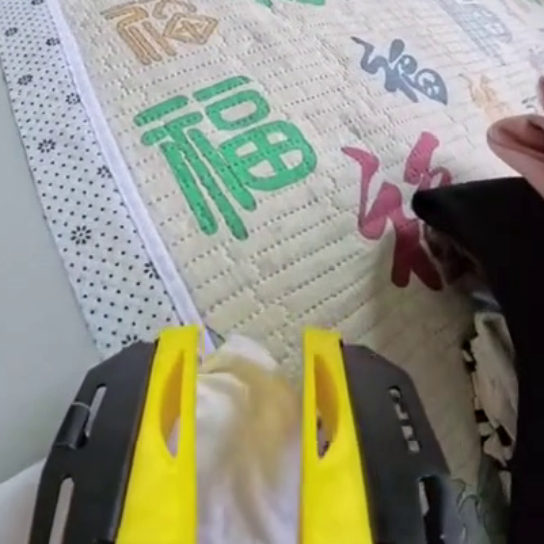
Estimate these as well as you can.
What's the camera's distance to the surface at (503, 26)?
Options: 124.6 cm | 33.3 cm | 51.7 cm | 80.3 cm
Answer:
51.7 cm
the depth at the surface at (14, 248)?
Options: 29.7 cm | 20.7 cm
Answer:
20.7 cm
what depth is the surface at (204, 2) at
Options: 17.9 cm | 33.2 cm
Answer:
33.2 cm
What's the camera depth reading for the surface at (508, 223)?
Options: 11.5 cm | 24.0 cm
Answer:
24.0 cm
quick q: the surface at (441, 118) farther from cam than the surface at (200, 187)?
Options: Yes | No
Answer:
Yes
Give me the range from the camera to the surface at (67, 179).
Options: 23.1 cm | 46.2 cm
Answer:
23.1 cm
